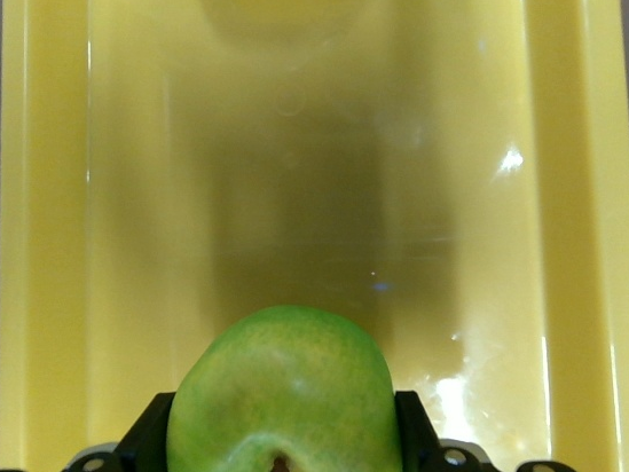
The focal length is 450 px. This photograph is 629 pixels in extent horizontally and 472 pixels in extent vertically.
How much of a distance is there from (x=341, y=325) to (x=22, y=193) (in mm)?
157

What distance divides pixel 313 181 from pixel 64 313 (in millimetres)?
133

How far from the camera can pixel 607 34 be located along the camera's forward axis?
0.549 feet

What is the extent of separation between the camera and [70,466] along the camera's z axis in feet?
0.352

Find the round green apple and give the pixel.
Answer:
[281,419]

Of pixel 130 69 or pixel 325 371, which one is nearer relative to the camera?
pixel 325 371

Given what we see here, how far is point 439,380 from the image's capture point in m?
0.190

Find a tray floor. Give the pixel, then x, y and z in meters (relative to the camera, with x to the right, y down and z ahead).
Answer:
[314,173], at (0.000, -0.029, 0.207)

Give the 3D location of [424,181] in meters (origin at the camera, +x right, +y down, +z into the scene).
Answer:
(0.049, -0.024, 0.199)

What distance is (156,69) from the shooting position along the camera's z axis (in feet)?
0.738

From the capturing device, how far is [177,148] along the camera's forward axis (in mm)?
220

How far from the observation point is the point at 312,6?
8.45 inches

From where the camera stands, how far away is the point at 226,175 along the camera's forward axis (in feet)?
0.703

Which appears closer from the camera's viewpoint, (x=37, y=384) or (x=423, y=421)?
(x=423, y=421)

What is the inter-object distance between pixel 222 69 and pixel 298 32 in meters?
0.041

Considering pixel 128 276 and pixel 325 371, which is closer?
pixel 325 371

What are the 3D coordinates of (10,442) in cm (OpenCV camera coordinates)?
(-13.1, 8.9, 18.8)

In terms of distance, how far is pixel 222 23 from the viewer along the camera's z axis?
0.221m

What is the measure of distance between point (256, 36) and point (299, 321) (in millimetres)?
150
